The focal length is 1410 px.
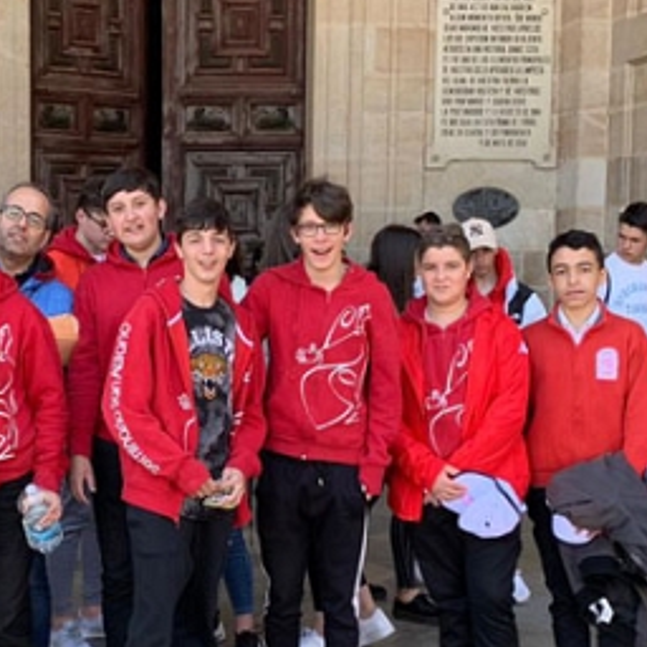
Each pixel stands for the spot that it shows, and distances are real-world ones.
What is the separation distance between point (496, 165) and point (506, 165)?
9 cm

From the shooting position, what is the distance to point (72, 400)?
4183 millimetres

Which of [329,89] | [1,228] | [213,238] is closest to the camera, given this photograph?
[213,238]

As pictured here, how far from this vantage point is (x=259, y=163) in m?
11.5

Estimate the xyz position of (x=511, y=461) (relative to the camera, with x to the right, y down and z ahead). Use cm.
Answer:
(56, 41, 430)

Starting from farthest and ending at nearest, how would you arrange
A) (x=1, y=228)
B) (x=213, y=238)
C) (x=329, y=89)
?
1. (x=329, y=89)
2. (x=1, y=228)
3. (x=213, y=238)

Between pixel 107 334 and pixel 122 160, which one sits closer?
pixel 107 334

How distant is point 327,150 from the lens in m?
11.2

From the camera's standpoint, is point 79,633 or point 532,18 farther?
point 532,18

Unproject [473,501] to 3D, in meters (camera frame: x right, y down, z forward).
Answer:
(0.44, 0.53, 4.24)

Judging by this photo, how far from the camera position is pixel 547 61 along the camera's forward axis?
11.6 meters

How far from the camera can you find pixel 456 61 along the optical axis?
37.4 ft

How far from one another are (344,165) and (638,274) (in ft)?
15.3

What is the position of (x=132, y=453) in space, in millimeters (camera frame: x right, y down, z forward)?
(-517, 353, 3776)

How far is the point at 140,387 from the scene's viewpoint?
12.5ft

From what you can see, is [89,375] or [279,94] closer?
[89,375]

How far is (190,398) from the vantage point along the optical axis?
3.89 metres

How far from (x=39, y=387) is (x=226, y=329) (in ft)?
1.84

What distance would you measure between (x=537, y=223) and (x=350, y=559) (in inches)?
305

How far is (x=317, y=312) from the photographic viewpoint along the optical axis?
4.19 meters

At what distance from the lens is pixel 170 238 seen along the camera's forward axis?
15.1ft

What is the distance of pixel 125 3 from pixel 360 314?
784 cm

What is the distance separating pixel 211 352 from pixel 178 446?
0.99 ft
